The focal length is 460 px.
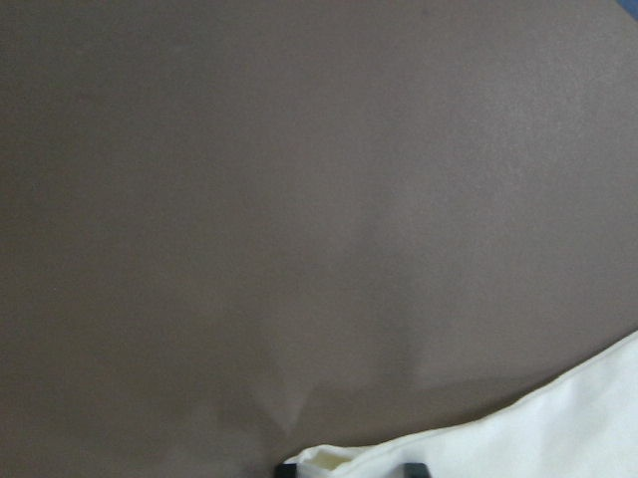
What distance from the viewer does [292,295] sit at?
158mm

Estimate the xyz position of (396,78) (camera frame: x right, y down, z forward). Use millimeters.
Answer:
(28, -60, 168)

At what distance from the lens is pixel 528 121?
7.06 inches

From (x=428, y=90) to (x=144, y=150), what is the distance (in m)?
0.102

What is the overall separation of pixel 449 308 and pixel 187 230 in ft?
0.317

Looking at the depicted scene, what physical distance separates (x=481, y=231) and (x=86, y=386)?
0.145 m

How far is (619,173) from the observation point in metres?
0.188

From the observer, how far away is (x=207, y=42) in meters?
0.155

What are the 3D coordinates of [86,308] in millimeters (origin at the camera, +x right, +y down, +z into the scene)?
(-73, 21, 144)

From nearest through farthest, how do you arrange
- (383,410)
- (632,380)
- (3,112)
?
(3,112) → (383,410) → (632,380)

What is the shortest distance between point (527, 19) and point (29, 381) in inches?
8.55

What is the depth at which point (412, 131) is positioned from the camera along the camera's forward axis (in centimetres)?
16.9

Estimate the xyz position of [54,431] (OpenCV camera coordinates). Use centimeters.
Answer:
(-8.1, 5.8, 14.2)

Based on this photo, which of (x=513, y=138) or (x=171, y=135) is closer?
(x=171, y=135)

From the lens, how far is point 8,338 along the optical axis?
139 millimetres

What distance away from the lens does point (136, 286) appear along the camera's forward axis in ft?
0.484

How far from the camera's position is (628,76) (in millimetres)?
190

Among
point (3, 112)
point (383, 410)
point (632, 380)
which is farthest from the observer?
point (632, 380)

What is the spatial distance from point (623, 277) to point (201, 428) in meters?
0.171

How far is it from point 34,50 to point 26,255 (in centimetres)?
6.4

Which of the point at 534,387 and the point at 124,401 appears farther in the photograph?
the point at 534,387

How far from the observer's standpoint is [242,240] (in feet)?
0.509

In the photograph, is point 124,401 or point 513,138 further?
point 513,138
